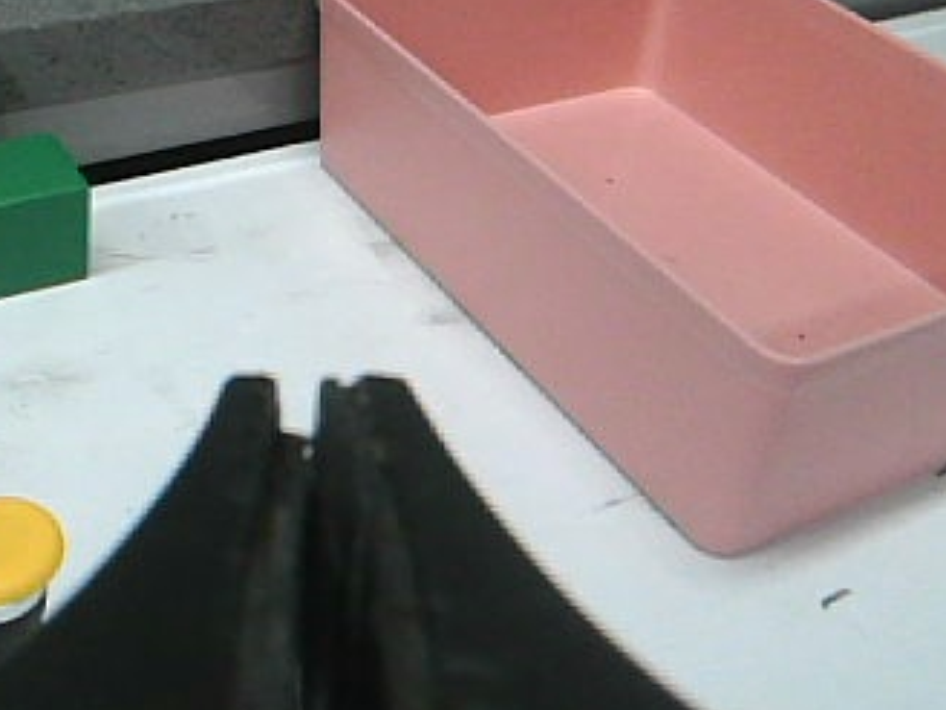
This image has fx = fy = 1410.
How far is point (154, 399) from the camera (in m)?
0.555
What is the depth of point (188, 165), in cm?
69.9
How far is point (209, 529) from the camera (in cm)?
9.3
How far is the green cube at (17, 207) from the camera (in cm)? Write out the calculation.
Real size ≈ 6.3 cm
Edges: (6, 142), (32, 287)
Size in the image = √((32 - 6)² + (287 - 142)²) = 147 px
Distance = focal length × real size / size in the image = 1410 × 6.3 / 147 = 60.4 cm
